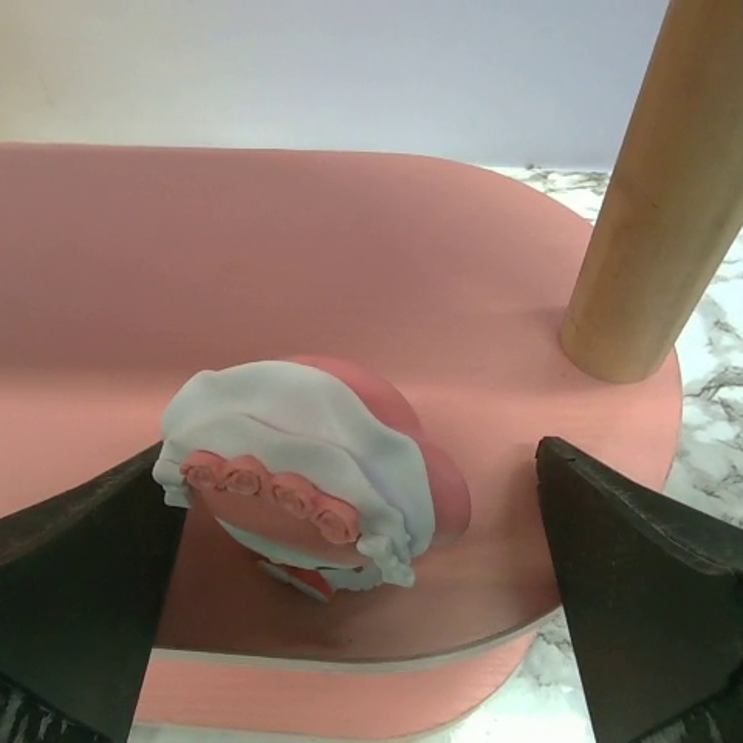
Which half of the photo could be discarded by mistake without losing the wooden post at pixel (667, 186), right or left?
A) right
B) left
B)
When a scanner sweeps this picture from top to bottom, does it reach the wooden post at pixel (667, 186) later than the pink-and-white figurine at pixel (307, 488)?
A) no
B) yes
A)
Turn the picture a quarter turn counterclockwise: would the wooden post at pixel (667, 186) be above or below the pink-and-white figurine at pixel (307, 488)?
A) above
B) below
A)
